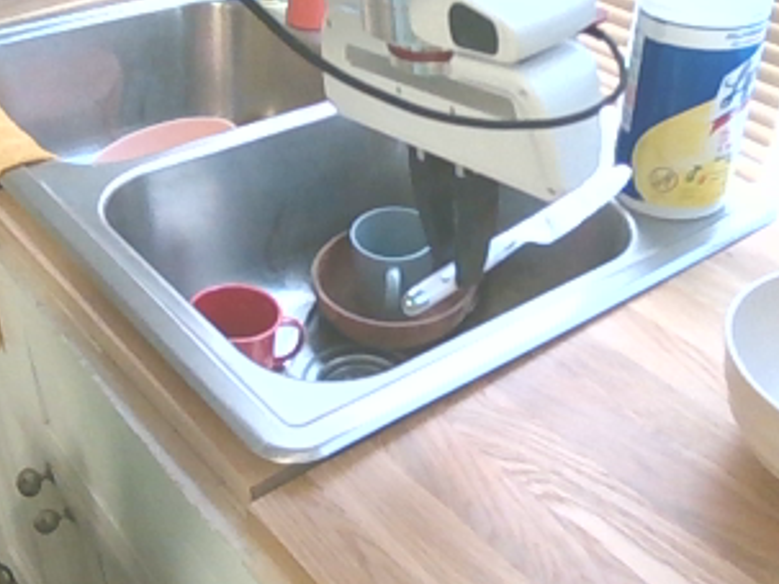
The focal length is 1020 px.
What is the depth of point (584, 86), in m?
0.501
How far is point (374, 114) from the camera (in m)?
0.620
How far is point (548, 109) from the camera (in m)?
0.492
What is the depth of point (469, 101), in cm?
54.3
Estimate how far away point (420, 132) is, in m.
0.590
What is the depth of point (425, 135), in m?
0.587
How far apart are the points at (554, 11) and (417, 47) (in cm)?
8.3
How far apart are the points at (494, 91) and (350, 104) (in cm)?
13.3
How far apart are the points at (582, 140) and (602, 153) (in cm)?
2.0
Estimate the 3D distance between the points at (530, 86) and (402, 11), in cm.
7.9
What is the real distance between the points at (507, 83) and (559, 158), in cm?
4.6
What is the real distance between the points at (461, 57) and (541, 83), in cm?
4.8
